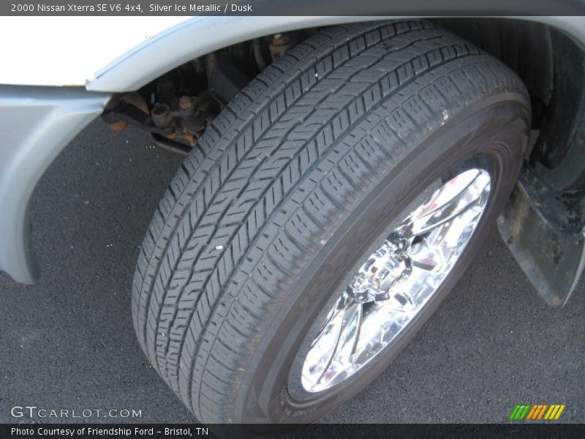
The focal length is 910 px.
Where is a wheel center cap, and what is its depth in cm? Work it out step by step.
Pixel: (382, 271)
Edges: (357, 301), (406, 241)
Size in pixels = √((406 - 357)² + (301 - 241)²) = 77 px
True size ≈ 13.7 cm
Distance = focal length · true size / size in pixels = 910 · 13.7 / 77 = 161.9 cm
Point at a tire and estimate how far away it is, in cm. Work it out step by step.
Pixel: (310, 208)
Edges: (164, 377), (456, 38)
Size in pixels = √((456 - 164)² + (377 - 38)²) = 447 px
True size ≈ 65.7 cm
Distance = focal length · true size / size in pixels = 910 · 65.7 / 447 = 133.8 cm
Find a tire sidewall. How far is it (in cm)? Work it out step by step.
Pixel: (358, 233)
Edges: (241, 421), (516, 96)
Size in pixels = √((516 - 241)² + (421 - 96)²) = 426 px
True size ≈ 63.9 cm
Distance = focal length · true size / size in pixels = 910 · 63.9 / 426 = 136.5 cm
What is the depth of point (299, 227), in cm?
127.6
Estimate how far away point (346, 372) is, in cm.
163.6
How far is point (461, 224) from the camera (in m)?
1.66
